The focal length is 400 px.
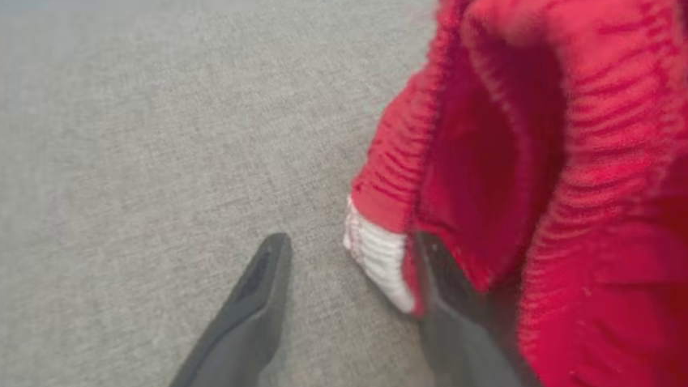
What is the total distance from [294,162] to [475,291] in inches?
2.69

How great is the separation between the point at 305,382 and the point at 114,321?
49 millimetres

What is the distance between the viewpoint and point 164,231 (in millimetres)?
112

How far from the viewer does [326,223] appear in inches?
4.44

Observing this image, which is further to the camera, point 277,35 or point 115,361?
point 277,35

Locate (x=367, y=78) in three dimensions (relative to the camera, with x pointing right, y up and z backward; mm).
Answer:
(9, 44, -151)

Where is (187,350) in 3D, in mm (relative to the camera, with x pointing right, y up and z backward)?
(-36, -36, -93)

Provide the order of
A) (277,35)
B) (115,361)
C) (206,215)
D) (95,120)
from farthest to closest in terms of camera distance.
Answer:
(277,35), (95,120), (206,215), (115,361)

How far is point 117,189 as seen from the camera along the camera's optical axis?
121 mm

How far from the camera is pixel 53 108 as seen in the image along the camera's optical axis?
14.4cm

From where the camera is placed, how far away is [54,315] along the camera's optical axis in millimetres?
98

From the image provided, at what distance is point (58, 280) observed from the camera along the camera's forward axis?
0.103 m

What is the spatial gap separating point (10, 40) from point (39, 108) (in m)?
0.063

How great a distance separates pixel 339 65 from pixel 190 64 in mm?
59

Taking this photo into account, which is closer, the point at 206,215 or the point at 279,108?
the point at 206,215

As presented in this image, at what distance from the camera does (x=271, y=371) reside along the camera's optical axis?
91 millimetres

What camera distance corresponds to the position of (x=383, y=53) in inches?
6.28

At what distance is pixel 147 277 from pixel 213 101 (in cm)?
6.7

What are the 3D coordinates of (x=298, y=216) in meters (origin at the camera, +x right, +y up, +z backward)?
(-0.013, -0.007, -0.114)

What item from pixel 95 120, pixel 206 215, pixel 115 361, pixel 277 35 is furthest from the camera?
pixel 277 35

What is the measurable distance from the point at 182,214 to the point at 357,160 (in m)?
0.054

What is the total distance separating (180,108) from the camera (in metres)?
0.142

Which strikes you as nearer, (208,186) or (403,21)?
(208,186)
